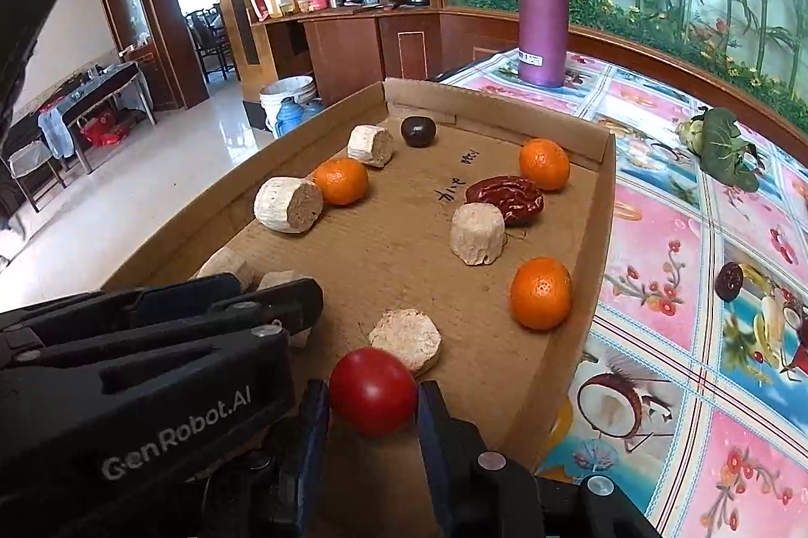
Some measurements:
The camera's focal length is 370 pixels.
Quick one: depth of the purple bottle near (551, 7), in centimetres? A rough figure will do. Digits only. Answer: 29
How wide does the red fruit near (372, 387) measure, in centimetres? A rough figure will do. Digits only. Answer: 3
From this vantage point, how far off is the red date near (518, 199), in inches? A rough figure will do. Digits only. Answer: 7
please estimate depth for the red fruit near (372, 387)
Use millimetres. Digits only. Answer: 111
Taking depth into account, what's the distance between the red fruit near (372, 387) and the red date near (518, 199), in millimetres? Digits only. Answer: 134
